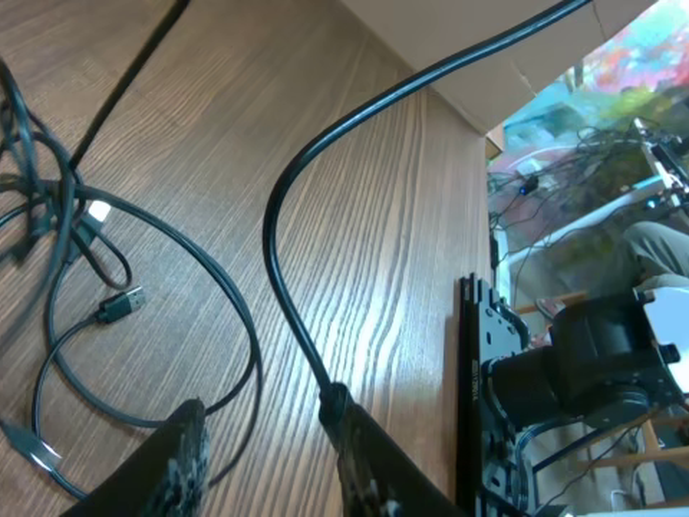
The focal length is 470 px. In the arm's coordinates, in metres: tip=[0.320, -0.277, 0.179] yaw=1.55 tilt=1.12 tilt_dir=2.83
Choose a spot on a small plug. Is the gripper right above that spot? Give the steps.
Small plug: at (124, 302)
Spot straight below the gripper: (78, 506)
Offset right in the picture ~ 0.000 m
Offset up in the picture ~ 0.113 m
Picture right, in the arm's axes = (cos(yaw), sin(yaw)) = (cos(1.55), sin(1.55)) = (0.021, 1.000)
Picture up, in the arm's axes = (-sin(yaw), cos(yaw)) = (-1.000, 0.021)
Move = offset right * picture right + offset up * picture up = 0.000 * (0.021, 1.000) + 0.113 * (-1.000, 0.021) = (-0.113, 0.002) m
New position = tip + move = (0.320, -0.277) + (-0.113, 0.002) = (0.207, -0.275) m
Length of the move = sqrt((-0.113)**2 + 0.002**2) = 0.113 m
Lined up (within 0.02 m)? 0.113 >= 0.02, so no
